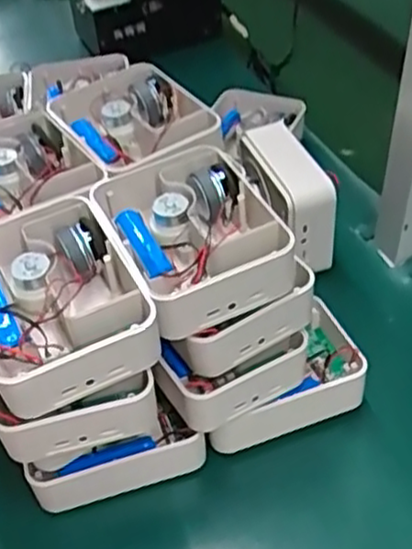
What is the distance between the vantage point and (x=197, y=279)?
1.396 feet

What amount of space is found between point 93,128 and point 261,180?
163mm

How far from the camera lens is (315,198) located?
590 millimetres

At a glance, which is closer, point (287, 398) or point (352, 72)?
point (287, 398)

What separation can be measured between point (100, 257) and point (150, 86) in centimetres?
21.0

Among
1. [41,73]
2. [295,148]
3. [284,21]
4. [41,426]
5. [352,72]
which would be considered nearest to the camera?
[41,426]

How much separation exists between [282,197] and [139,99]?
0.470 feet

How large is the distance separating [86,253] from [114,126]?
0.154 m

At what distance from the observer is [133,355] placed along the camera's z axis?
1.308 feet

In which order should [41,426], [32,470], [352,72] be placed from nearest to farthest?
[41,426] → [32,470] → [352,72]

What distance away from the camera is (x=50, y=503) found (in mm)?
474

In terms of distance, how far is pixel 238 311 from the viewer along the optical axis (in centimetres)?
43.7

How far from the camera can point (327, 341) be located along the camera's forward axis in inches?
22.98

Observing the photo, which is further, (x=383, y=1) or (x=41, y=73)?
(x=383, y=1)

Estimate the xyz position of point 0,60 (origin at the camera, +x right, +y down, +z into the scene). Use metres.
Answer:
(-0.323, -0.336, 1.132)

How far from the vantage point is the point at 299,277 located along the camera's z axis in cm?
45.7

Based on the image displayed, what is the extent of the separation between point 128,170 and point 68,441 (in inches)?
7.68

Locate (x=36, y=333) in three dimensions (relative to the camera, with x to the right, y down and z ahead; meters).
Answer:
(-0.096, 0.033, 0.393)

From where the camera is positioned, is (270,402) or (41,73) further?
(41,73)

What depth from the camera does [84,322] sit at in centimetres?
40.8

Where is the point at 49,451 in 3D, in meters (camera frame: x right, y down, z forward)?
(-0.096, 0.108, 0.420)

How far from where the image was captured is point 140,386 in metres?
0.421

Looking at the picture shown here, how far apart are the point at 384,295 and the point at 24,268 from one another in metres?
0.338
